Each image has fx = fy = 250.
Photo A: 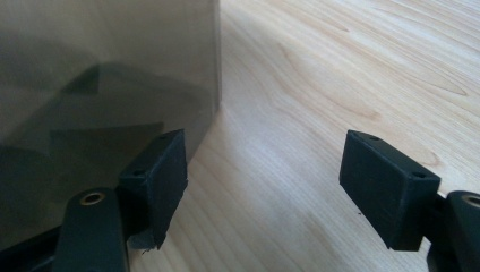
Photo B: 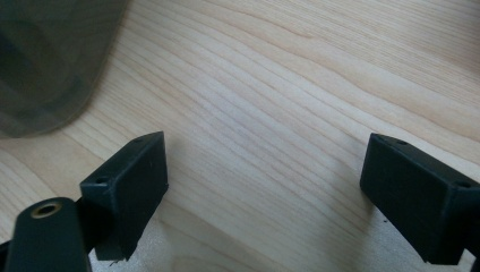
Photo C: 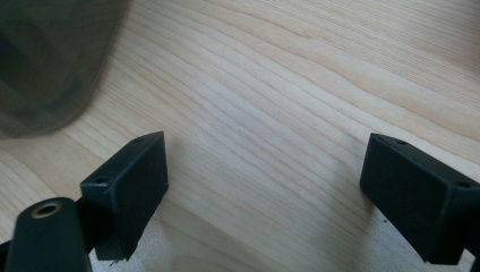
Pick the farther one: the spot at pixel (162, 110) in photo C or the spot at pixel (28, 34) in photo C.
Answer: the spot at pixel (28, 34) in photo C
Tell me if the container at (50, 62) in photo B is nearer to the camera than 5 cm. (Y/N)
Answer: N
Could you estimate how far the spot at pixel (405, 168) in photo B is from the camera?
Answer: around 6.9 cm
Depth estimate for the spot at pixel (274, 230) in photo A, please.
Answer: around 12.3 cm
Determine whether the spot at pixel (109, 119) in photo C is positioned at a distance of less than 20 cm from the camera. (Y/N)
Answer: Y
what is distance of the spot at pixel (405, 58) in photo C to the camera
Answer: around 13.2 cm
